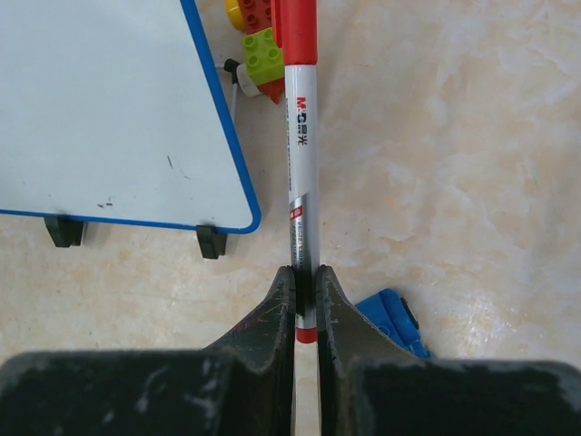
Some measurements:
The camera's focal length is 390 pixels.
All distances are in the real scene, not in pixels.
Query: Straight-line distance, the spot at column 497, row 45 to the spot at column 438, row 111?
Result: 67 millimeters
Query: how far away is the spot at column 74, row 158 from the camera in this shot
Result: 302 millimeters
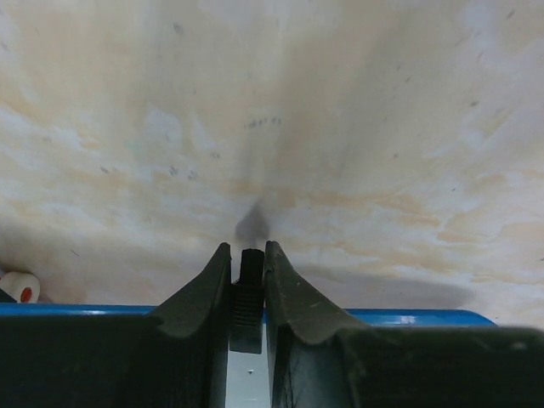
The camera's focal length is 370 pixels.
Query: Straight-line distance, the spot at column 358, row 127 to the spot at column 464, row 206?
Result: 51 millimeters
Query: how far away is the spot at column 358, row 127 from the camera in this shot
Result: 107 millimeters
